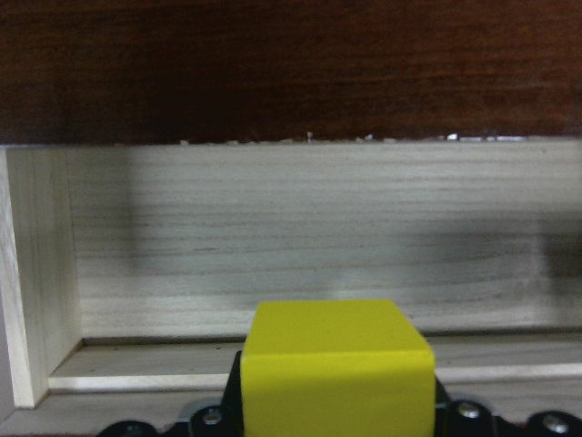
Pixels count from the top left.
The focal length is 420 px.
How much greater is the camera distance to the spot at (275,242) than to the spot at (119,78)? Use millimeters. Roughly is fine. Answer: 96 mm.
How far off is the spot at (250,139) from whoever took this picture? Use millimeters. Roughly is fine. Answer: 155 mm.
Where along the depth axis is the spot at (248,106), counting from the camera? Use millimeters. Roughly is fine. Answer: 154 mm.
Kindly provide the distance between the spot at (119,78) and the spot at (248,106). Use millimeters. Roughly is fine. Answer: 48 mm.
